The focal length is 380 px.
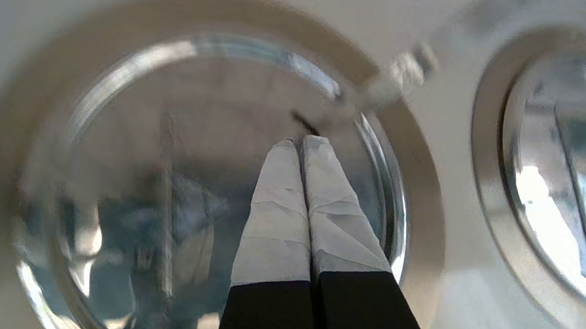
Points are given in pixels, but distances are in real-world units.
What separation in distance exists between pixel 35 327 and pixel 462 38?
0.393 meters

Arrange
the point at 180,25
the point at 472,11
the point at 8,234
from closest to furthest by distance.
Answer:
1. the point at 8,234
2. the point at 180,25
3. the point at 472,11

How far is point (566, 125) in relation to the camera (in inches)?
14.45

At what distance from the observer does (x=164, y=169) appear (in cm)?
23.5

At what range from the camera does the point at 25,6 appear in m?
0.228

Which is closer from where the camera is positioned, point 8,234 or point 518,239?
point 8,234

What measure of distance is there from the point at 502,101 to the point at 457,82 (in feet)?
0.153

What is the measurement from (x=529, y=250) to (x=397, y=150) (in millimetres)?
136

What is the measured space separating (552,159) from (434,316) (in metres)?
0.190

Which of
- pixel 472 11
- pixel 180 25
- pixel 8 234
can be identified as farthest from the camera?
pixel 472 11

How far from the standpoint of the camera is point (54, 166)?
210 mm

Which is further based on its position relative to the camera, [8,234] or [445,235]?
[445,235]

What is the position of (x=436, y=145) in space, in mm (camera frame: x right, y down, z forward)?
(117, -15, 318)

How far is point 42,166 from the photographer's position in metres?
0.206

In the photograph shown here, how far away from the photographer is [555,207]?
1.095 ft

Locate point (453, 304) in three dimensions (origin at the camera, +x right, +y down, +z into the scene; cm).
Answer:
(11.7, 10.3, 28.0)

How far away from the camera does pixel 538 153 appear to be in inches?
13.65

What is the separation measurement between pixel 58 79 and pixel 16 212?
85 millimetres

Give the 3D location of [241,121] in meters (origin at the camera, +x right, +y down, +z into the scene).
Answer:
(-0.037, -0.030, 0.263)

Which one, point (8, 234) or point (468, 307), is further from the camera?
point (468, 307)

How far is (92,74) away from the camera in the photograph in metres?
0.230

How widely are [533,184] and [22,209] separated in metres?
0.382

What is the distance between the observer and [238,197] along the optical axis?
24.6 cm
